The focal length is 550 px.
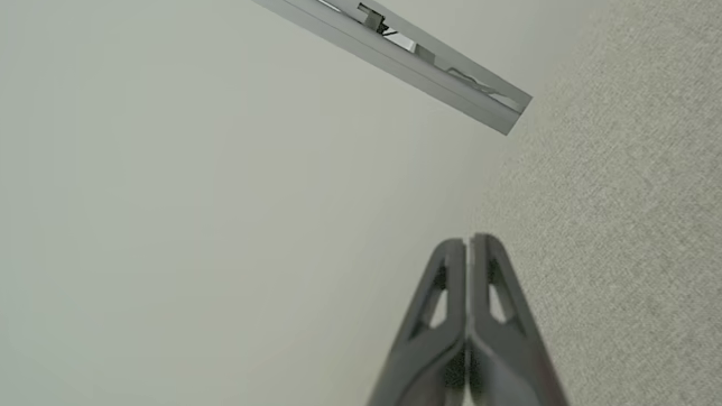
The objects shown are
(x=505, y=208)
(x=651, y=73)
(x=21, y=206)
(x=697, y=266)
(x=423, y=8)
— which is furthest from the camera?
(x=21, y=206)

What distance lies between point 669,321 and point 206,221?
2.424 feet

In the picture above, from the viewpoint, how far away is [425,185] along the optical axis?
2.598 feet

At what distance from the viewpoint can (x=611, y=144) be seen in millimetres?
313

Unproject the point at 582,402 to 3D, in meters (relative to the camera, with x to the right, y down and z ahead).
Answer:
(0.097, 0.089, 0.233)

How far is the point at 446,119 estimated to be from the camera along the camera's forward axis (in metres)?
0.743

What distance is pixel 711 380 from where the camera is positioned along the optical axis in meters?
0.175

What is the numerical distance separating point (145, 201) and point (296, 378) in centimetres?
38.7

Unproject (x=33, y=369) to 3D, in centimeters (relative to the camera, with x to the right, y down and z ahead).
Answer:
(-54.5, 28.1, 103.1)

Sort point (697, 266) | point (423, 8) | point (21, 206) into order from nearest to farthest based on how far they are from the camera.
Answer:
point (697, 266)
point (423, 8)
point (21, 206)

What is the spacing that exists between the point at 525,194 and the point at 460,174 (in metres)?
0.373

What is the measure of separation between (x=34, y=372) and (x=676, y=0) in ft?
3.638

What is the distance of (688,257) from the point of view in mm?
209

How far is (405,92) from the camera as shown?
734 millimetres

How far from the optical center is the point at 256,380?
1.002 metres

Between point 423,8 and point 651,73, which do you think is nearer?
point 651,73

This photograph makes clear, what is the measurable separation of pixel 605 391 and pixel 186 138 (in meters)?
0.687

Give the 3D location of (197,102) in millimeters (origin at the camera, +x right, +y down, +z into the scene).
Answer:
(-209, -131, 773)

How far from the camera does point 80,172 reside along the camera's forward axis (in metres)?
0.840

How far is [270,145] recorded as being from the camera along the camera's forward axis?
0.790 meters

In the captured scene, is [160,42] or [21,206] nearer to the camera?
[160,42]

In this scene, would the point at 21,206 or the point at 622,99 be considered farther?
the point at 21,206

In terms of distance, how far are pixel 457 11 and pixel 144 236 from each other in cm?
55.6
